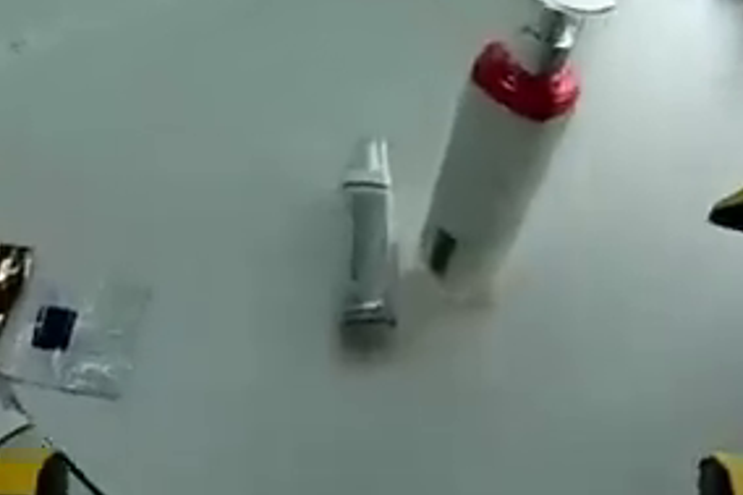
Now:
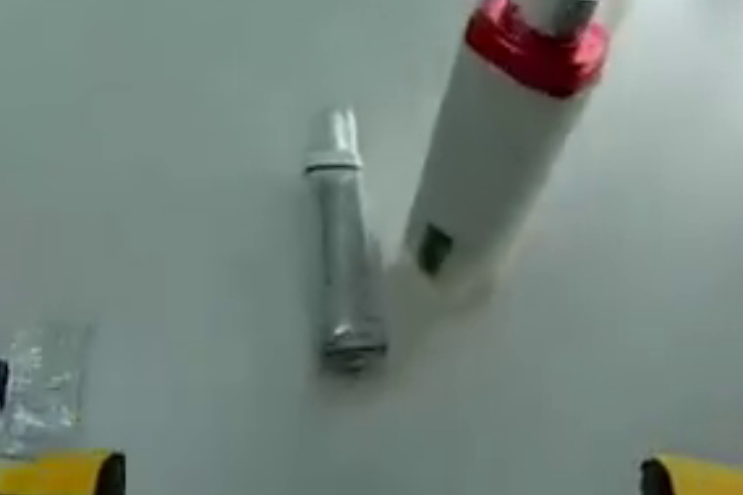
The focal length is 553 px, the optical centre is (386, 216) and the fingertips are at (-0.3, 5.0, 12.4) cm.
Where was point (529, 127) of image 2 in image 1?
[519, 147]
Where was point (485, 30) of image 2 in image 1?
[486, 71]
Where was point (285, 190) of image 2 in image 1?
[323, 202]
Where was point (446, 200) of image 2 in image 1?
[452, 207]
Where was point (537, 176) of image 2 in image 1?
[527, 192]
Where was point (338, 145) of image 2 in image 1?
[372, 166]
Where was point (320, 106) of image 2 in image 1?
[358, 136]
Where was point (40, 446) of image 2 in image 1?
[94, 383]
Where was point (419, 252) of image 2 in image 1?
[431, 254]
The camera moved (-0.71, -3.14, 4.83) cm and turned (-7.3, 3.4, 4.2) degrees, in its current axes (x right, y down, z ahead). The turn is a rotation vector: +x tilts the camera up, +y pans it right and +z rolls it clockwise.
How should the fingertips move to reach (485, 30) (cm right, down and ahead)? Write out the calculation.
Same point in image 1: (486, 71)
Lens distortion: small
Without the rotation = (486, 71) rotated by (7.3, -3.4, -4.2) degrees = (442, -12)
Parallax in x = 442 - 485 = -43 px
Pixels from centre = 442 - 386 = 56 px
Depth = (focal length * move right - pixels from centre * move ahead) / parallax = (553 * (-0.71) - 56 * 4.83) / (-43) = (-392.63 - 270.48) / (-43) = -663.11 / (-43) = 15.4 cm
Right of the camera ≈ 2.9 cm
Down from the camera ≈ -5.5 cm
From the fingertips = (right, down, depth) - fingertips = (2.9, -5.5, 15.4) - (-0.3, 5.0, 12.4) = (3.2, -10.5, 3.0) cm
Would closing now pinch that exact spot? no
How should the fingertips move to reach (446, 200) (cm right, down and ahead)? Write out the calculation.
Same point in image 1: (452, 207)
Lens distortion: small
Without the rotation = (452, 207) rotated by (7.3, -3.4, -4.2) degrees = (416, 133)
Parallax in y = 133 - 200 = -67 px
Pixels from centre = 133 - 216 = -83 px
Depth = (focal length * move down - pixels from centre * move ahead) / parallax = (553 * (-3.14) - (-83) * 4.83) / (-67) = (-1736.42 - (-400.89)) / (-67) = -1335.53 / (-67) = 19.9 cm
Right of the camera = (x - centre x) * depth / focal length = (446 - 386) * 19.9 / 553 = 2.2 cm
Down from the camera = (y - centre y) * depth / focal length = (200 - 216) * 19.9 / 553 = -0.6 cm
From the fingertips = (right, down, depth) - fingertips = (2.2, -0.6, 19.9) - (-0.3, 5.0, 12.4) = (2.5, -5.6, 7.5) cm
Would closing now pinch that exact spot? no
